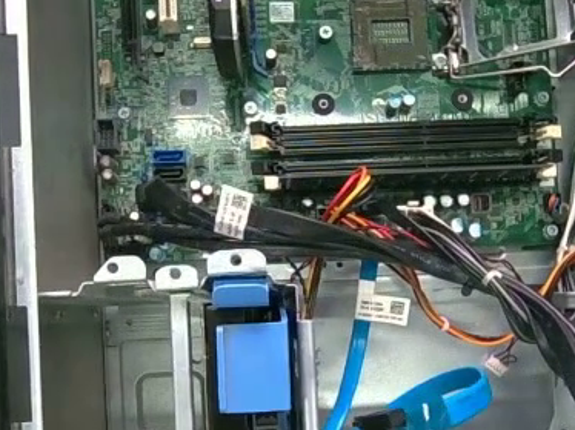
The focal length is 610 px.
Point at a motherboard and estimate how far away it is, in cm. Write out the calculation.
Position in the image: (279, 54)
Edge pixels: (96, 82), (552, 82)
Size in pixels = 552 − 96 = 456 px
Real size ≈ 24.3 cm
Depth = focal length × real size / size in pixels = 610 × 24.3 / 456 = 32.5 cm
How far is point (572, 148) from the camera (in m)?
0.34
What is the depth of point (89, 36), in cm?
32.1
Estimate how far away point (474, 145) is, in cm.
31.9
